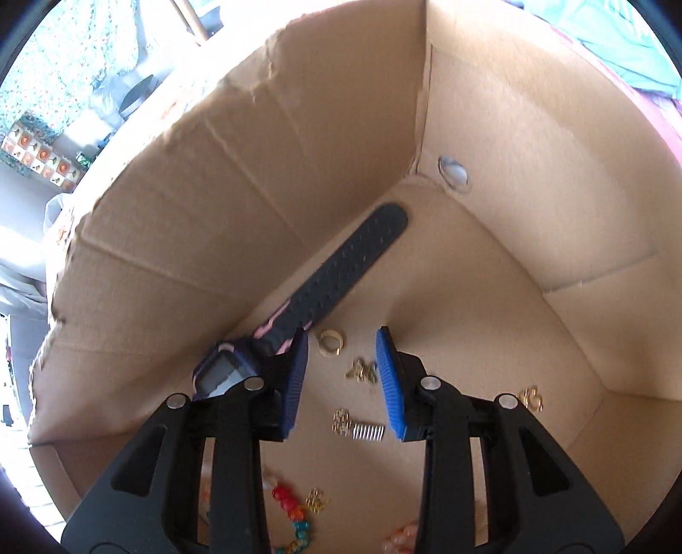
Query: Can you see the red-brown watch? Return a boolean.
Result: false
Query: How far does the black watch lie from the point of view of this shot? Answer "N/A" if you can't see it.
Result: approx. 5.7 inches
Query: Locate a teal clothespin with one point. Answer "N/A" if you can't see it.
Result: N/A
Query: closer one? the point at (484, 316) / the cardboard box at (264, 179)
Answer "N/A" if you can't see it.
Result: the cardboard box at (264, 179)
